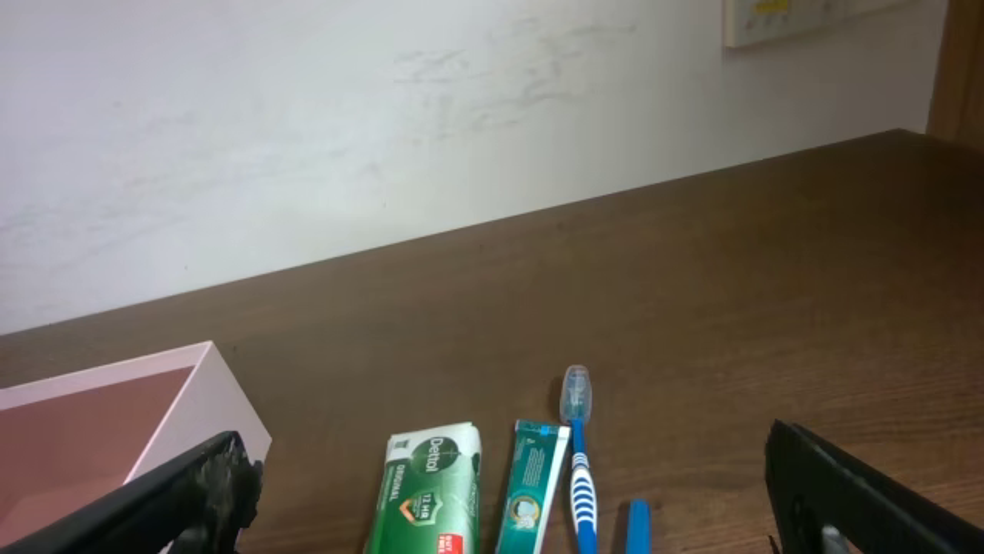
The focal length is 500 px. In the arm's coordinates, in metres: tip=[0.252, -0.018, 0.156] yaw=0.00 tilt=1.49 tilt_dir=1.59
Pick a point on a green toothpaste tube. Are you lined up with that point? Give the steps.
Green toothpaste tube: at (538, 454)
Spot straight below the gripper: below the picture
Error right in the picture ≈ -0.002 m
Error up in the picture ≈ 0.133 m
Picture right, in the arm's axes = (cos(yaw), sin(yaw)) = (cos(0.00), sin(0.00)) = (1.000, 0.000)
Picture up, in the arm's axes = (-sin(yaw), cos(yaw)) = (0.000, 1.000)
Move = error right × picture right + error up × picture up = -0.002 × (1.000, 0.000) + 0.133 × (0.000, 1.000) = (-0.002, 0.133) m
Target = tip + move = (0.252, -0.018) + (-0.002, 0.133) = (0.250, 0.115) m
Distance to move = √((-0.002)² + 0.133²) = 0.133 m
Lined up (within 0.02 m)? 0.133 ≥ 0.02, so no
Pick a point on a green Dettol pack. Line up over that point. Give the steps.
Green Dettol pack: at (425, 523)
Spot straight below the gripper: below the picture
Error right in the picture ≈ -0.059 m
Error up in the picture ≈ 0.085 m
Picture right, in the arm's axes = (cos(yaw), sin(yaw)) = (cos(0.00), sin(0.00)) = (1.000, 0.000)
Picture up, in the arm's axes = (-sin(yaw), cos(yaw)) = (0.000, 1.000)
Move = error right × picture right + error up × picture up = -0.059 × (1.000, 0.000) + 0.085 × (0.000, 1.000) = (-0.059, 0.085) m
Target = tip + move = (0.252, -0.018) + (-0.059, 0.085) = (0.193, 0.067) m
Distance to move = √((-0.059)² + 0.085²) = 0.103 m
Already lined up (within 0.02 m)? 0.103 ≥ 0.02, so no
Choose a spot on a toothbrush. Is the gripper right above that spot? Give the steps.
Toothbrush: at (575, 397)
Spot straight below the gripper: below the picture
Error right in the picture ≈ 0.025 m
Error up in the picture ≈ 0.167 m
Picture right, in the arm's axes = (cos(yaw), sin(yaw)) = (cos(0.00), sin(0.00)) = (1.000, 0.000)
Picture up, in the arm's axes = (-sin(yaw), cos(yaw)) = (0.000, 1.000)
Move = error right × picture right + error up × picture up = 0.025 × (1.000, 0.000) + 0.167 × (0.000, 1.000) = (0.025, 0.167) m
Target = tip + move = (0.252, -0.018) + (0.025, 0.167) = (0.277, 0.149) m
Distance to move = √(0.025² + 0.167²) = 0.169 m
Lined up (within 0.02 m)? 0.169 ≥ 0.02, so no
